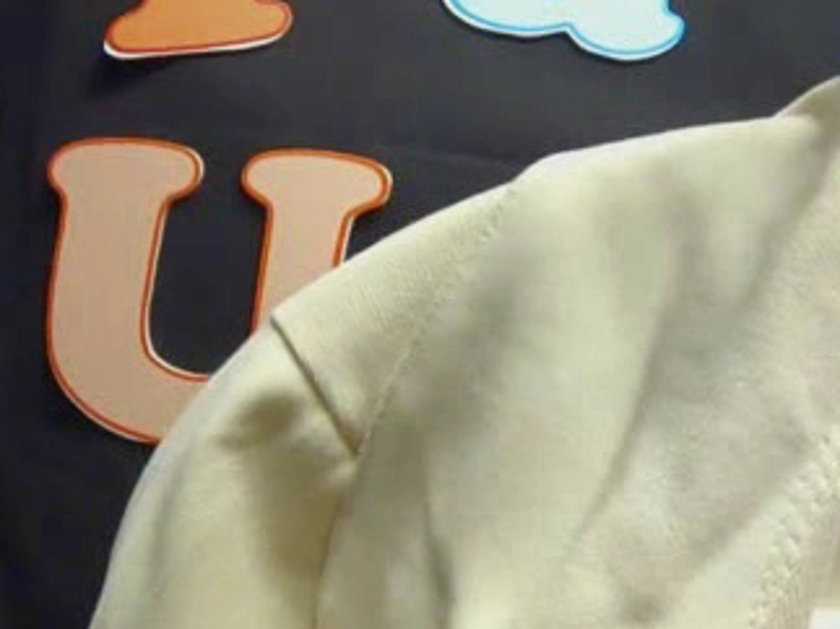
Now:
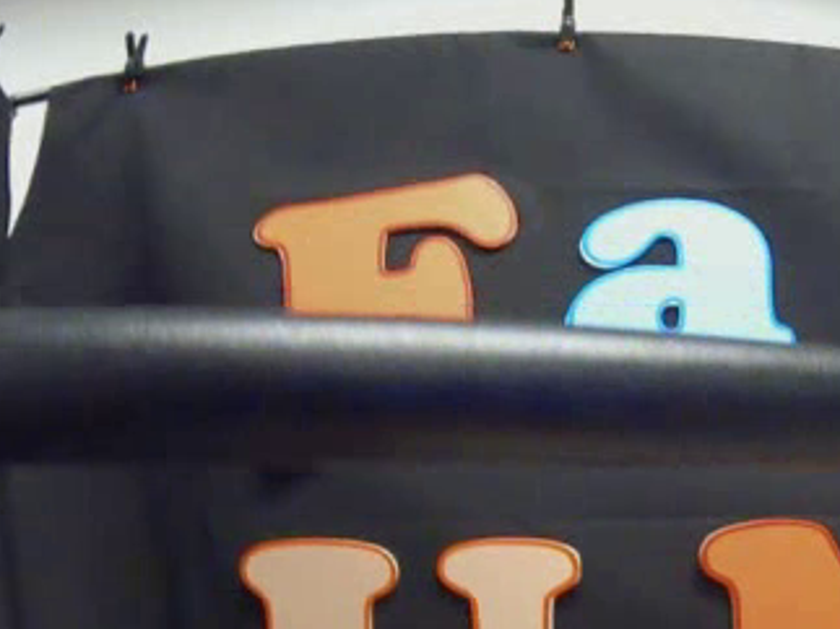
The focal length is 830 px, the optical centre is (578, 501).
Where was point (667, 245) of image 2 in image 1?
out of view
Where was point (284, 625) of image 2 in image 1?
[76, 226]
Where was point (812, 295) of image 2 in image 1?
out of view
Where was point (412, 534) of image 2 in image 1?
[227, 138]
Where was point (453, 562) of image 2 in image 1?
[260, 169]
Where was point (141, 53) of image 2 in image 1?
out of view
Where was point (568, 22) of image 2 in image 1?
out of view
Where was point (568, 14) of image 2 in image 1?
out of view
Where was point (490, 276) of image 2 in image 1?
out of view
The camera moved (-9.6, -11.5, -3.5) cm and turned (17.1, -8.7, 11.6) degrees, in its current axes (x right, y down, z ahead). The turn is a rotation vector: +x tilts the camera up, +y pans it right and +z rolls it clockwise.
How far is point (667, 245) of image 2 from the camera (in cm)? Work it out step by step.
In image 1: out of view, so can't triangulate
Depth by eye: about 83.0 cm
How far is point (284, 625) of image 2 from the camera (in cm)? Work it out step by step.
In image 1: (76, 226)
Lens distortion: too large to triangulate
Depth by eye: about 75.4 cm
